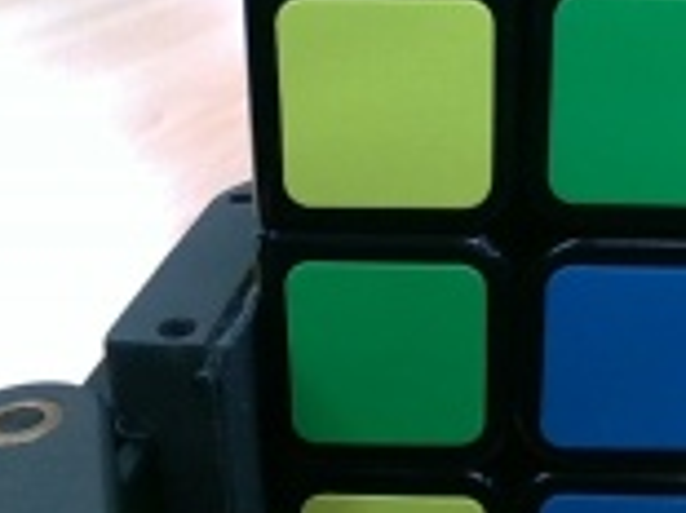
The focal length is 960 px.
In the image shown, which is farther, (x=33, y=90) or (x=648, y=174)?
(x=33, y=90)

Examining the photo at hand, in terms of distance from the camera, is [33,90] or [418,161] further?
[33,90]

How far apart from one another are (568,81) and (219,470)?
42 mm

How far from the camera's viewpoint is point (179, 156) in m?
0.315

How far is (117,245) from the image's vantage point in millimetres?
280

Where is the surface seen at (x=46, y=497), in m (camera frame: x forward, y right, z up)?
(0.069, -0.019, -0.016)

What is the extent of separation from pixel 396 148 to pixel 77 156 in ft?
0.846

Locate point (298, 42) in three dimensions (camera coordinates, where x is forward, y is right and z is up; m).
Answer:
(0.079, -0.003, 0.017)

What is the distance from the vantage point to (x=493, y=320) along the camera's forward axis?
3.26 inches

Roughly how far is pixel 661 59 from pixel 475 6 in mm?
16

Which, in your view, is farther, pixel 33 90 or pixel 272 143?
pixel 33 90

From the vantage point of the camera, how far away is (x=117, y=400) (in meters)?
0.080

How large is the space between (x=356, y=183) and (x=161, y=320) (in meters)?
0.019

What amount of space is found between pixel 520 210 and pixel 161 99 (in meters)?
0.282

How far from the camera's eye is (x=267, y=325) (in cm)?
8.7

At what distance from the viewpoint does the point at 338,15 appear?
0.078 m

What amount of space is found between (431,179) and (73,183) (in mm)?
246

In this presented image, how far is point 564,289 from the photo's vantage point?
81 millimetres

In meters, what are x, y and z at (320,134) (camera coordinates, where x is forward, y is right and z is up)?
(0.081, -0.002, 0.010)

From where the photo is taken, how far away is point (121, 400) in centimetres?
8.0

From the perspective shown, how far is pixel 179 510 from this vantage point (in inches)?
3.20
